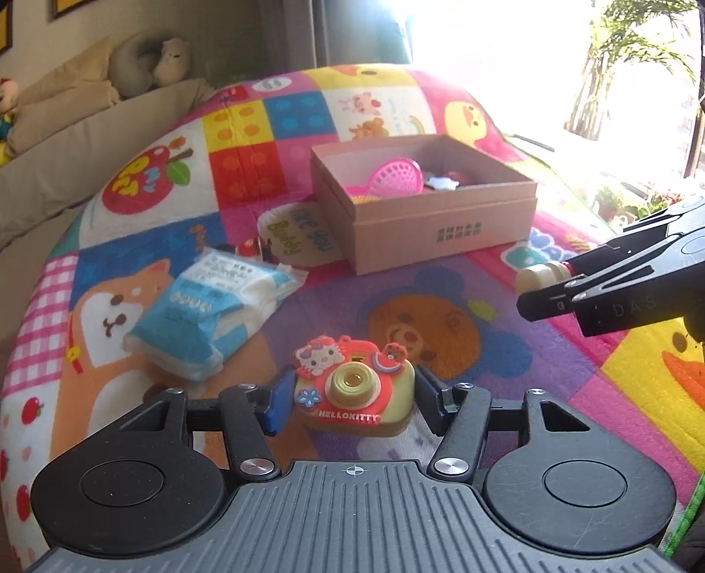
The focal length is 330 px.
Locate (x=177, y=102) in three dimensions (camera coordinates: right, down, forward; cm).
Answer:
(-56.9, -61.2, 82.9)

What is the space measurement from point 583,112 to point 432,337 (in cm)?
182.6

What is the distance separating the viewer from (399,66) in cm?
57.3

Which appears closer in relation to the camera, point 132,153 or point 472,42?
point 132,153

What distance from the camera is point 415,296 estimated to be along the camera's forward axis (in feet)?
0.873

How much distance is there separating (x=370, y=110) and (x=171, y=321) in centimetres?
47.1

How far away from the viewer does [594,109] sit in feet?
3.817

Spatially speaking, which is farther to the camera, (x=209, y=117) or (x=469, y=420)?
(x=209, y=117)

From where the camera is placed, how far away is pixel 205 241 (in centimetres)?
35.1

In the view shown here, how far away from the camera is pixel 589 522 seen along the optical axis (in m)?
0.036

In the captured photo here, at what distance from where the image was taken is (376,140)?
40.9 cm

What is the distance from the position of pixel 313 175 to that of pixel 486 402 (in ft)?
1.186

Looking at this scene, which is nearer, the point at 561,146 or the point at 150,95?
the point at 150,95

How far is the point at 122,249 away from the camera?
0.328m

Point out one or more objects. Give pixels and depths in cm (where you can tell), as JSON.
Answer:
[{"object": "window", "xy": [573, 66]}, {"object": "bottle", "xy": [539, 277], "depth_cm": 18.5}]

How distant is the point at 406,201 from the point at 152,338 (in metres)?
0.218

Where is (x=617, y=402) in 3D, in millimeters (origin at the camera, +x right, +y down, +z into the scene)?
(187, 79, 167)

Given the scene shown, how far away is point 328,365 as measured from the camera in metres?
0.134
